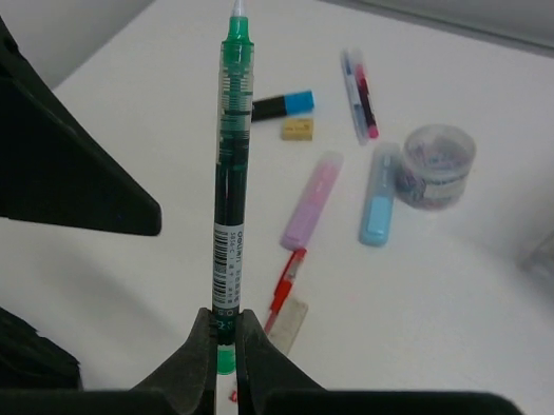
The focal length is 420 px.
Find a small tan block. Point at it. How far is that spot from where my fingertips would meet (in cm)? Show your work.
Where the fingertips would meet: pixel (227, 321), depth ≈ 14.9 cm
Small tan block: pixel (297, 129), depth ≈ 45.0 cm
Ahead = object depth - fingertip depth = 45.0 - 14.9 = 30.1 cm
Right of the fingertips ≈ 7.1 cm
Down from the fingertips ≈ -16.1 cm
Total distance = sqrt(ahead^2 + right^2 + down^2) = sqrt(30.1^2 + 7.1^2 + (-16.1)^2) = 34.9 cm
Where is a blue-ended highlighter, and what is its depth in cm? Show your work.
Location: (374, 234)
Opposite edges: (367, 192), (393, 196)
Size in pixels = sqrt((393 - 367)^2 + (196 - 192)^2) = 26 px
True size ≈ 2.4 cm
Distance from the camera = focal length * true size / size in pixels = 420 * 2.4 / 26 = 38.8 cm
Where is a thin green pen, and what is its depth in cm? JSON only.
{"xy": [235, 78], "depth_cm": 11.1}
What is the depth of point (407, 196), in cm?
39.0
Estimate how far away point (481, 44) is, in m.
0.478
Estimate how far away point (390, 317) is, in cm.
34.8
